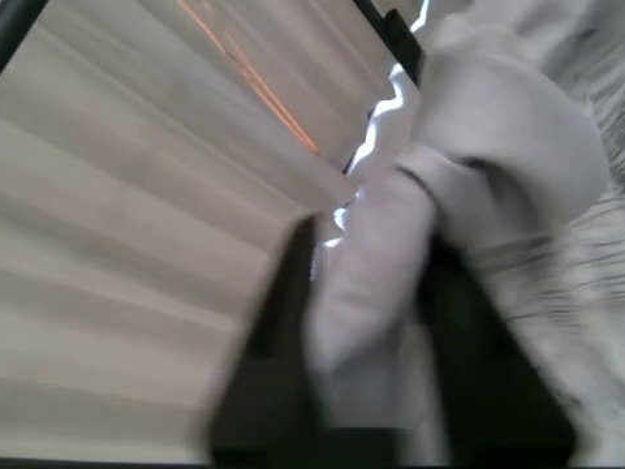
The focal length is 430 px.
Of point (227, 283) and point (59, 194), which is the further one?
point (227, 283)

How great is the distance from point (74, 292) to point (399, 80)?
4.462 feet

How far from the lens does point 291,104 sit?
140.0cm

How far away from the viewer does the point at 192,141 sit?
3.872ft

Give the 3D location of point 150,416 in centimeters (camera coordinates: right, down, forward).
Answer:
(-48.0, 54.2, 126.2)

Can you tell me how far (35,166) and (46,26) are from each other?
0.303 m

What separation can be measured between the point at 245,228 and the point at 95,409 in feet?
2.166

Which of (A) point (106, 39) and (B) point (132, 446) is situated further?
(B) point (132, 446)

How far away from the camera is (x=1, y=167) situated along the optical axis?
93.3 centimetres

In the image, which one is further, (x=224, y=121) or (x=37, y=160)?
(x=224, y=121)

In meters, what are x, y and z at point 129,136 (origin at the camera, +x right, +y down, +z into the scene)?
(-0.467, -0.253, 1.094)

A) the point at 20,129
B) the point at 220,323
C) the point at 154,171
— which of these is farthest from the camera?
the point at 220,323

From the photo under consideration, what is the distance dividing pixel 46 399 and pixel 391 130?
1.408m

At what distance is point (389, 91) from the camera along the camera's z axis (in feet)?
5.544

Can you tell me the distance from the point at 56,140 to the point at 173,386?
0.781 m

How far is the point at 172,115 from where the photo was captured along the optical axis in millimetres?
1136

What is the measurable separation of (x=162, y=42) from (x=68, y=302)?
70.3 centimetres

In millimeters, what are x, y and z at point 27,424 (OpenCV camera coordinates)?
(-688, 460, 1033)

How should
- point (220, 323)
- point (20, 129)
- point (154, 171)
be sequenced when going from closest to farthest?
point (20, 129) → point (154, 171) → point (220, 323)

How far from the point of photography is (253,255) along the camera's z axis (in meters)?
1.416

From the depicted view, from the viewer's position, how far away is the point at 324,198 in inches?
61.28

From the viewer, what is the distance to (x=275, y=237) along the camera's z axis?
1.446m

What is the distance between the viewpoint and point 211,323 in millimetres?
1342
